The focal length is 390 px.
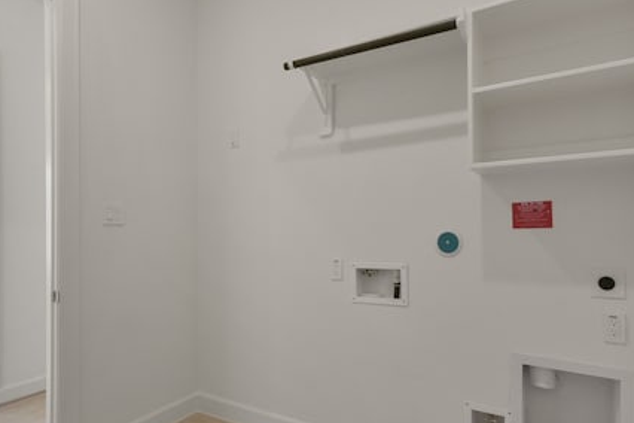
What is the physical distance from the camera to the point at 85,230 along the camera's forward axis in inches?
83.2

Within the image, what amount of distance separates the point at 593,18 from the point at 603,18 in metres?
0.03

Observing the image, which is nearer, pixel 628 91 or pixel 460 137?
pixel 628 91

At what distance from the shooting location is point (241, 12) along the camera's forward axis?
251 cm

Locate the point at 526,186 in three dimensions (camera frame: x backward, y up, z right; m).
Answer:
(-1.58, 0.10, 0.87)

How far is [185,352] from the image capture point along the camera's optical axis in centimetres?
263

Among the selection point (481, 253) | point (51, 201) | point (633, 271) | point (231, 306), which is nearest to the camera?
point (633, 271)

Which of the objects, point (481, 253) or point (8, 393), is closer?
point (481, 253)

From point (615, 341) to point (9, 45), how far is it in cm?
412

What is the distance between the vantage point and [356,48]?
5.79ft

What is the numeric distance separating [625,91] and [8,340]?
3941 mm

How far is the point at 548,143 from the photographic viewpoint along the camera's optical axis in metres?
1.53

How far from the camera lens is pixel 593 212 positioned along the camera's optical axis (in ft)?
4.77

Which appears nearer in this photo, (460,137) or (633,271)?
(633,271)

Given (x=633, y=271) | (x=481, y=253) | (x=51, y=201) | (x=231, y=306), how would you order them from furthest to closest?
1. (x=231, y=306)
2. (x=51, y=201)
3. (x=481, y=253)
4. (x=633, y=271)

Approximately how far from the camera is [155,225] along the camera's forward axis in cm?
247

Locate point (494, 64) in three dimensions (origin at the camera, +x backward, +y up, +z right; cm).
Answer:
(-164, 63, 77)

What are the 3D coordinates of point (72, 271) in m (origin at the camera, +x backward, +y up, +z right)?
(-2.05, -0.30, -1.21)

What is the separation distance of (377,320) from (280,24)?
5.79ft

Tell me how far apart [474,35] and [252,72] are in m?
1.40

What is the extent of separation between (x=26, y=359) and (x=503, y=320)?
10.8ft

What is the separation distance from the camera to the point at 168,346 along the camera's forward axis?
8.29 feet

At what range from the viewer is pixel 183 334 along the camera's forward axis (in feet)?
8.61
